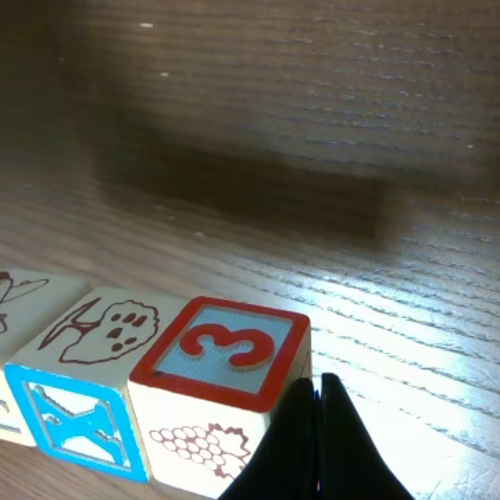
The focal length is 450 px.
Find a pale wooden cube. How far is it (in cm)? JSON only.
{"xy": [211, 379], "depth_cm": 9.0}
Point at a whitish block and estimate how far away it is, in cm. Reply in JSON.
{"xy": [68, 370], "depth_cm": 9.7}
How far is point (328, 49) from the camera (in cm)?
13.5
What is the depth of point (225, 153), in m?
0.157
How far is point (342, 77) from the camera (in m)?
0.135
